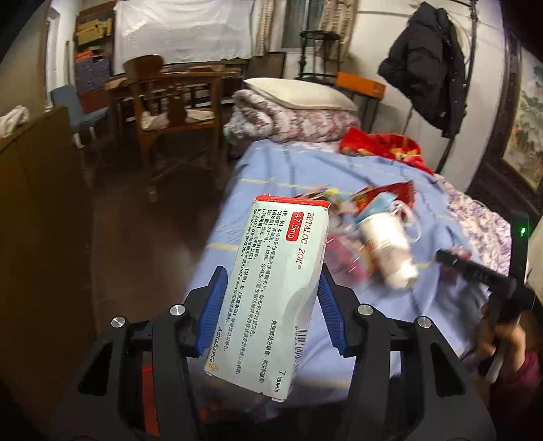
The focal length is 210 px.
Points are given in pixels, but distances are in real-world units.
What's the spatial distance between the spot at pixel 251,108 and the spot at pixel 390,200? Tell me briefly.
Roughly 100.5cm in a straight line.
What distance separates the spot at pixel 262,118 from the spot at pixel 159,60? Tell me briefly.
Around 57.7cm, point to point.
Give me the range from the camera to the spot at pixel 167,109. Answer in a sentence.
I'd estimate 77.6cm.
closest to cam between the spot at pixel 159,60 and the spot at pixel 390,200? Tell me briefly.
The spot at pixel 390,200.
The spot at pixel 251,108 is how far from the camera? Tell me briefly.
102.2cm.
